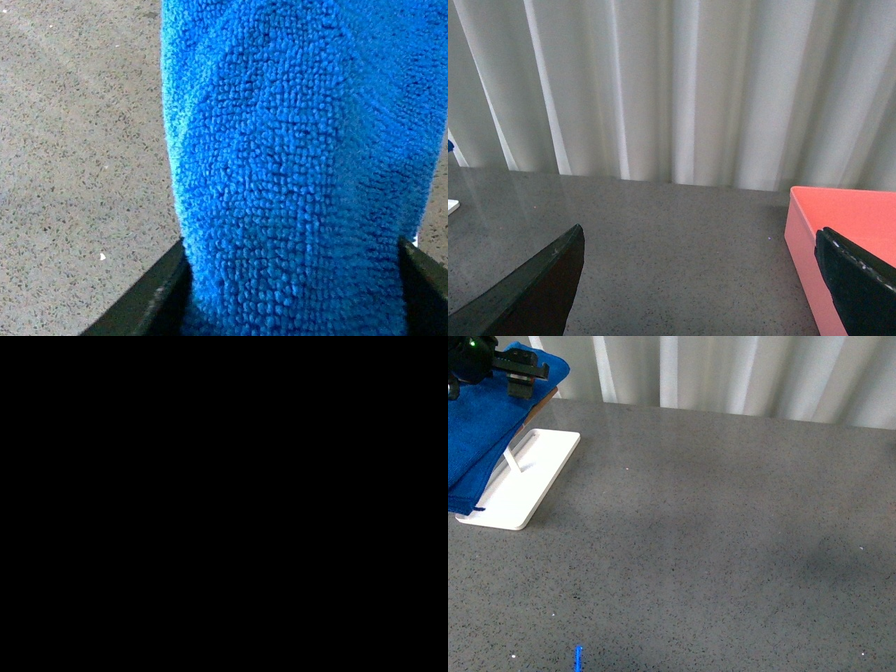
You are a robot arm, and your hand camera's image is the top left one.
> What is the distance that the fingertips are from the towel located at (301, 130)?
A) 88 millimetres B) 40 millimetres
B) 40 millimetres
